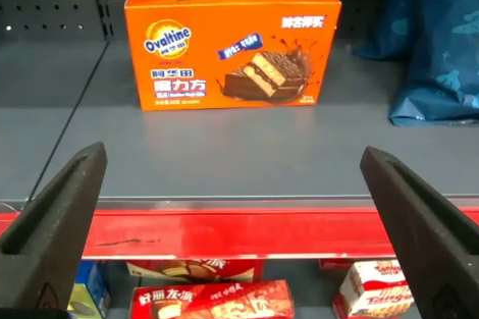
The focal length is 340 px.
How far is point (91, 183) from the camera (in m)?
0.109
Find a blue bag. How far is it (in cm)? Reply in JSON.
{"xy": [473, 77], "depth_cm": 28.1}
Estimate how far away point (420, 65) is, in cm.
32.0
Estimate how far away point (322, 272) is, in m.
0.623
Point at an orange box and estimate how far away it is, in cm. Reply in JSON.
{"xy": [230, 46], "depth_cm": 29.3}
